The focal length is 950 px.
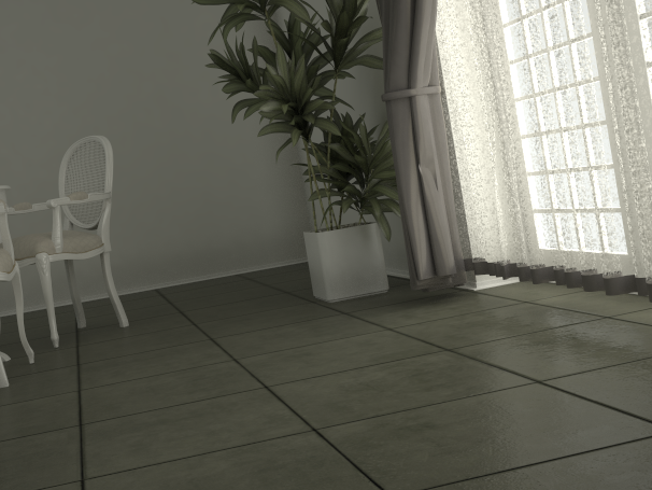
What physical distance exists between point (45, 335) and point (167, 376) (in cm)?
203

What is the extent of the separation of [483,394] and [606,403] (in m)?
0.34

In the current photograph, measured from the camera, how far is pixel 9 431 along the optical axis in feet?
9.65

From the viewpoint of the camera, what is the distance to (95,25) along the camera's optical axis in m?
6.88

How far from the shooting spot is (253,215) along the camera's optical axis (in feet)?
23.7

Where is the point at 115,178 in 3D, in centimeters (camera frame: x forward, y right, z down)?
(695, -156, -49)

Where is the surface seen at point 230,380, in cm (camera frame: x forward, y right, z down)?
(321, -32, 45)

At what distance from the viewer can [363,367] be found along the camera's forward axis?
310 centimetres

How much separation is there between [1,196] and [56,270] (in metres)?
2.47

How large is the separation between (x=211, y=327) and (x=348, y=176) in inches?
47.0

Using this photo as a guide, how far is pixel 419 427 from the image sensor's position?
2325 millimetres

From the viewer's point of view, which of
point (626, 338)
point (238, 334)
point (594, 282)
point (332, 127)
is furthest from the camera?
point (332, 127)

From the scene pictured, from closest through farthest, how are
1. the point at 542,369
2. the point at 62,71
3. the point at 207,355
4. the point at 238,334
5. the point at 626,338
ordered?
the point at 542,369 → the point at 626,338 → the point at 207,355 → the point at 238,334 → the point at 62,71

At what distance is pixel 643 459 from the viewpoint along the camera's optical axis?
74.2 inches

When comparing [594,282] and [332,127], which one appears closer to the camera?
[594,282]

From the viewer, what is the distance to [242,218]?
721 cm

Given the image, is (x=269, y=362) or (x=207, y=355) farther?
(x=207, y=355)

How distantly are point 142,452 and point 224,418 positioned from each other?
1.01ft

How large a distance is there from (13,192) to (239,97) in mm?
1823

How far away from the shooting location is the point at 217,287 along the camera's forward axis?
21.2 feet

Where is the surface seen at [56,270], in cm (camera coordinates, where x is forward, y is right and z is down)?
(686, -197, 19)

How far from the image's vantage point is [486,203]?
13.1 feet
